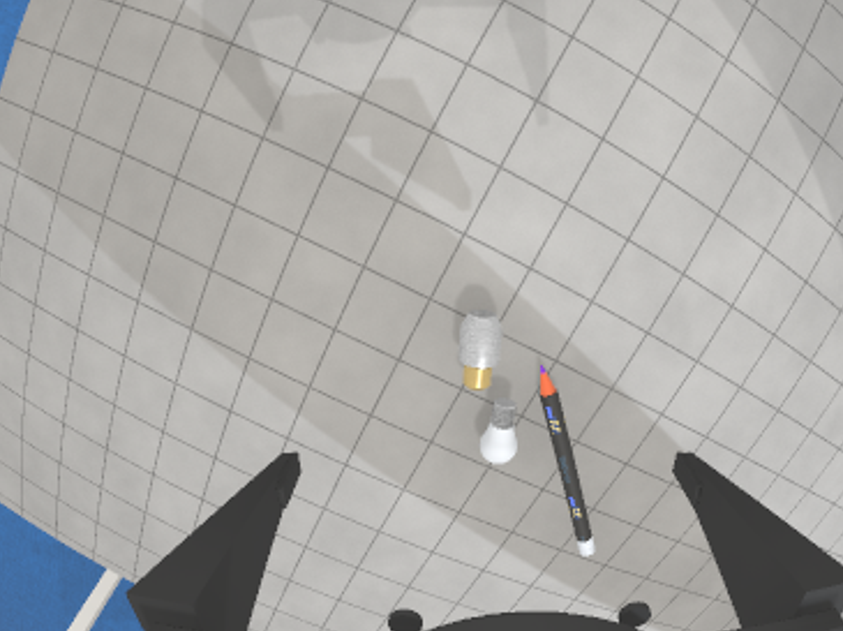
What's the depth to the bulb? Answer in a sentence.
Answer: That's 27.0 centimetres.
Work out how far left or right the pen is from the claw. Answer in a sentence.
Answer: My estimate is 4.9 centimetres right.
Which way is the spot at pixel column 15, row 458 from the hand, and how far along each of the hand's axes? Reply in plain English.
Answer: 32.2 centimetres left, 9.7 centimetres down and 12.1 centimetres forward, relative to the hand.
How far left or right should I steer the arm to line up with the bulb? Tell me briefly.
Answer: 1.2 centimetres right, more or less.
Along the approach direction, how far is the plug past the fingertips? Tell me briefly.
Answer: Looks like 10.6 centimetres.
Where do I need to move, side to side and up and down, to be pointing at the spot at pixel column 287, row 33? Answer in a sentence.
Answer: Shift it 8.6 centimetres left and 13.9 centimetres up.
